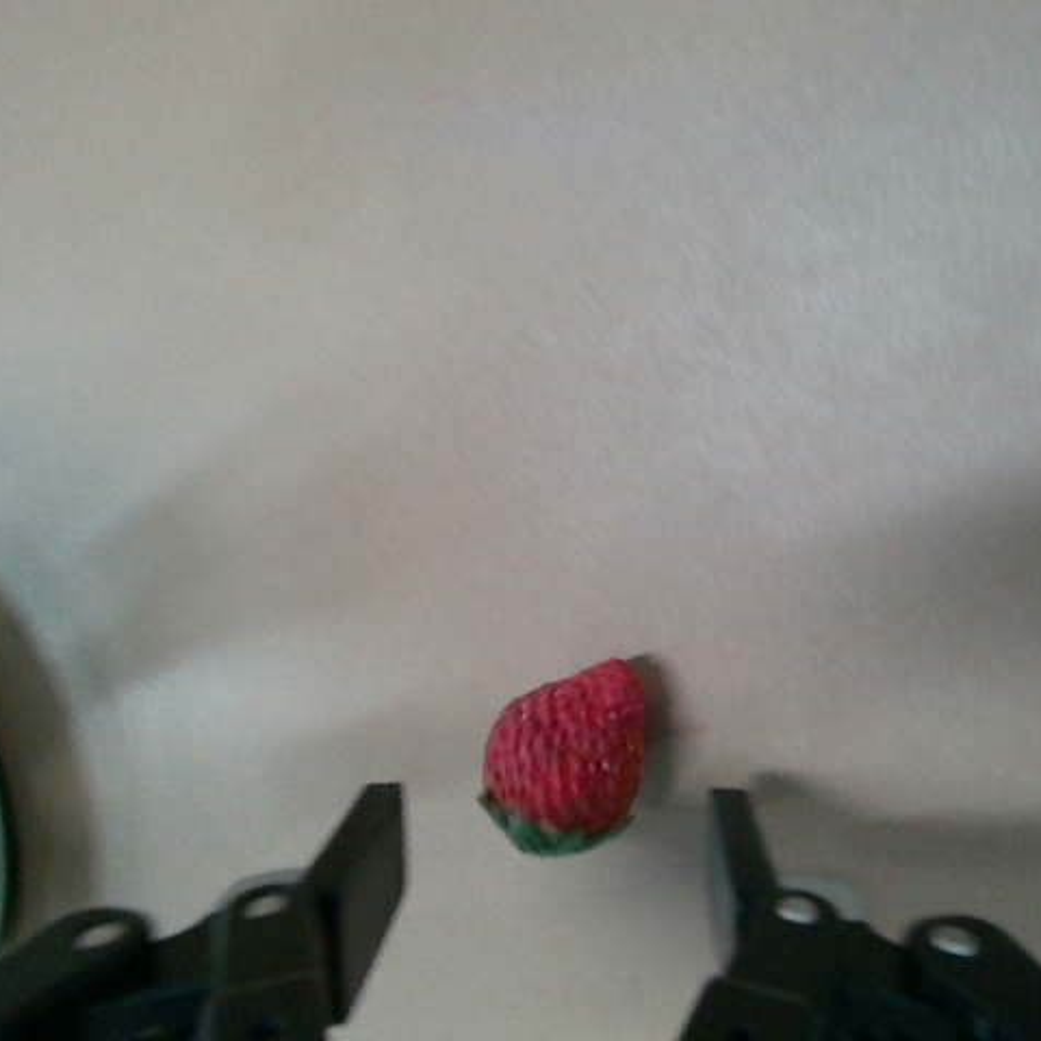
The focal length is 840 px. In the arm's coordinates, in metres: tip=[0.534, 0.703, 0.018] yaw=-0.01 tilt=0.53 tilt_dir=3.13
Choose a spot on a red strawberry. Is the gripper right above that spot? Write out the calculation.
Red strawberry: at (562, 749)
Going straight down, the gripper lands at: (559, 829)
Error right in the image ≈ 0.004 m
Error up in the image ≈ 0.019 m
Image right, in the arm's axes = (cos(yaw), sin(yaw)) = (cos(-0.01), sin(-0.01)) = (1.000, -0.010)
Image up, in the arm's axes = (-sin(yaw), cos(yaw)) = (0.010, 1.000)
Move = error right × image right + error up × image up = 0.004 × (1.000, -0.010) + 0.019 × (0.010, 1.000) = (0.004, 0.019) m
Target = tip + move = (0.534, 0.703) + (0.004, 0.019) = (0.538, 0.722) m
Length of the move = √(0.004² + 0.019²) = 0.019 m
Lined up (within 0.02 m)? 0.019 < 0.02, so yes
